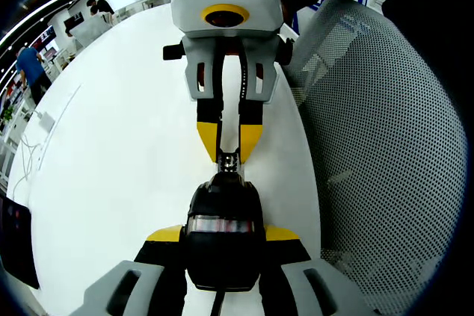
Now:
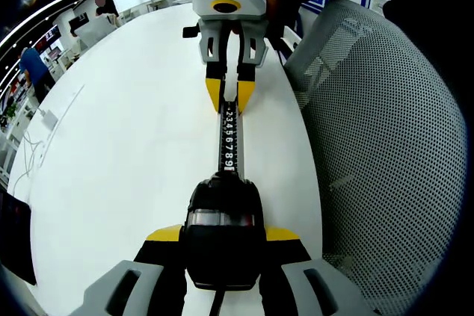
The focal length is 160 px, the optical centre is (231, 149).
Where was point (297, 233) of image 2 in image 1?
[297, 232]
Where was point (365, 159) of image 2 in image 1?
[363, 157]
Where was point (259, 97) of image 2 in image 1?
hidden
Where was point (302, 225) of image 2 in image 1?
[300, 222]
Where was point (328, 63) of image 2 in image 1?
[326, 60]
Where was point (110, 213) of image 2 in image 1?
[110, 215]
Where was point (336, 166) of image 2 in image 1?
[333, 163]
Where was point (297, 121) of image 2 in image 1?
[295, 118]
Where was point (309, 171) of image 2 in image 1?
[307, 169]
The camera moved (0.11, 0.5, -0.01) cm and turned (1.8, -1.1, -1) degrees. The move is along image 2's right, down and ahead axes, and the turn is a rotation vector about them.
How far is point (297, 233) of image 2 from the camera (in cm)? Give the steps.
Match in image 1: (297, 232)
Lens distortion: too large to triangulate
Depth by eye: about 13.7 cm
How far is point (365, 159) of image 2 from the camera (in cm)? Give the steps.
Match in image 1: (363, 157)
Lens distortion: too large to triangulate
Depth by eye: about 13.2 cm
